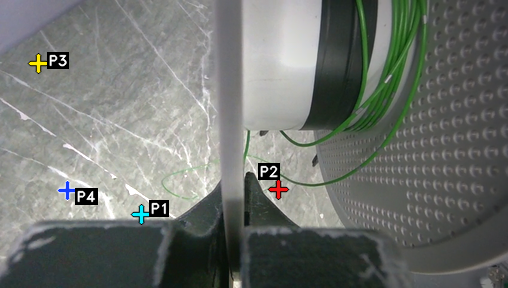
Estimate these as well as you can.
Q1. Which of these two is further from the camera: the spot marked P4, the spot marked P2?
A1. spot marked P2

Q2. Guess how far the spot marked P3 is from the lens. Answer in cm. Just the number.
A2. 41.9

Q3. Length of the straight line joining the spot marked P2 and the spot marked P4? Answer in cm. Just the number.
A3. 37.1

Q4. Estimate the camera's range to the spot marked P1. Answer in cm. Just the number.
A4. 42.7

